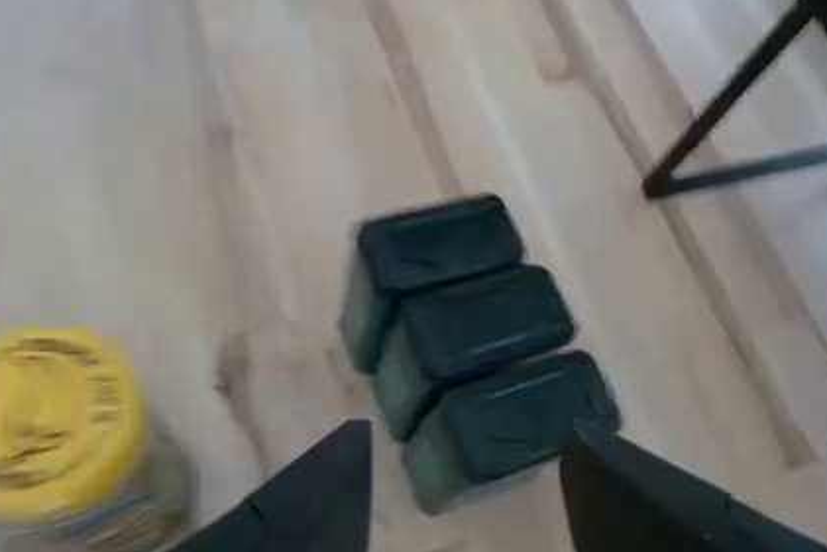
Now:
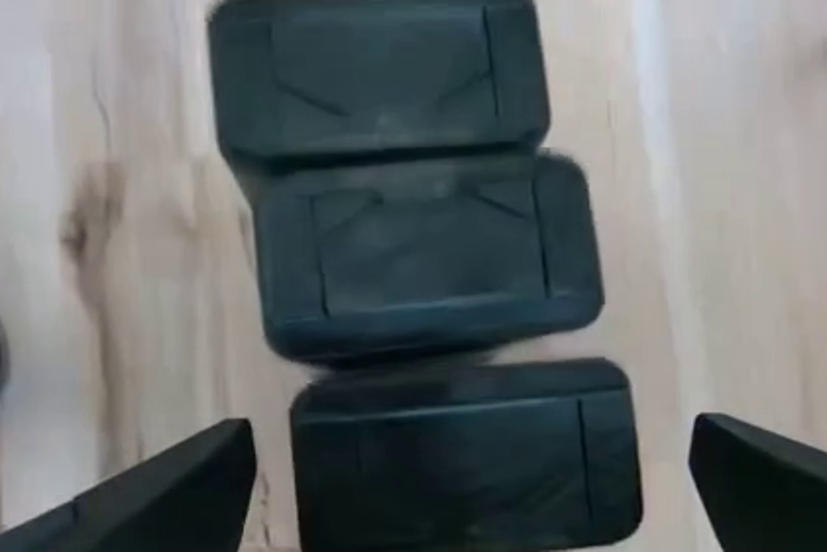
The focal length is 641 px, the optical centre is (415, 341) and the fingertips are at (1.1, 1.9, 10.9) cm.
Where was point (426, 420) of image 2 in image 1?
[506, 395]
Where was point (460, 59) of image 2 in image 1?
[476, 230]
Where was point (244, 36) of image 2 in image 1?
[377, 239]
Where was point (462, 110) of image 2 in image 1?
[484, 252]
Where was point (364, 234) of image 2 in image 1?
[459, 317]
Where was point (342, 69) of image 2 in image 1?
[425, 245]
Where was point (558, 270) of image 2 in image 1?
[551, 316]
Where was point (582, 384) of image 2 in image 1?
[573, 362]
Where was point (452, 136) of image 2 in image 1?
[484, 265]
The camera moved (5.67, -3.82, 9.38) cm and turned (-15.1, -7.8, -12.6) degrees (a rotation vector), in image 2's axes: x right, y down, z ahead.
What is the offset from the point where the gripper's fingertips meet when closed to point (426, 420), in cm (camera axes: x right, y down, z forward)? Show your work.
In image 1: (506, 395)
Lens distortion: small
Corrected for the turn = (506, 395) rotated by (15.1, 7.8, 12.6) degrees = (603, 254)
Disparity in x = 603 - 426 = 177 px
Pixels from centre = 603 - 415 = 188 px
Depth = (focal length × move right - pixels from centre × move ahead) / disparity = (641 × 5.67 - 188 × 9.38) / 177 = (3634.47 - 1763.44) / 177 = 1871.03 / 177 = 10.6 cm
Right of the camera = (x - centre x) × depth / focal length = (426 - 415) × 10.6 / 641 = 0.2 cm
Down from the camera = (y - centre y) × depth / focal length = (420 - 341) × 10.6 / 641 = 1.3 cm
From the fingertips = (right, down, depth) - fingertips = (0.2, 1.3, 10.6) - (1.1, 1.9, 10.9) = (-0.9, -0.6, -0.3) cm
Is that point where the fingertips would close? yes
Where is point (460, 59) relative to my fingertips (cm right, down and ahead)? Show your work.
In image 1: (476, 230)
Lens distortion: small
Corrected for the turn = (476, 230) rotated by (15.1, 7.8, 12.6) degrees = (620, 68)
Disparity in x = 620 - 460 = 160 px
Pixels from centre = 620 - 415 = 205 px
Depth = (focal length × move right - pixels from centre × move ahead) / disparity = (641 × 5.67 - 205 × 9.38) / 160 = (3634.47 - 1922.9) / 160 = 1711.57 / 160 = 10.7 cm
Right of the camera = (x - centre x) × depth / focal length = (460 - 415) × 10.7 / 641 = 0.8 cm
Down from the camera = (y - centre y) × depth / focal length = (59 - 341) × 10.7 / 641 = -4.7 cm
From the fingertips = (right, down, depth) - fingertips = (0.8, -4.7, 10.7) - (1.1, 1.9, 10.9) = (-0.3, -6.6, -0.2) cm
Is that point where the fingertips would close? no
